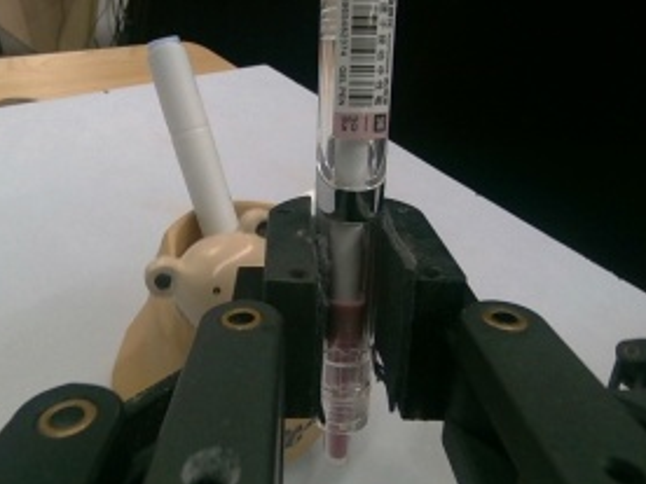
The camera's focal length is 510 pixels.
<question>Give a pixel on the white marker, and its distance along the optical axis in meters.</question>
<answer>(193, 139), 0.154 m</answer>
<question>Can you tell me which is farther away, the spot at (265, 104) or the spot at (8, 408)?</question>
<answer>spot at (265, 104)</answer>
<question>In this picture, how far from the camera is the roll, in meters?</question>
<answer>not found</answer>
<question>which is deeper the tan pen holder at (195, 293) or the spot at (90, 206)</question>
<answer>spot at (90, 206)</answer>
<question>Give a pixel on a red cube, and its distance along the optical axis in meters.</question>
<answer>can't see any red cube</answer>
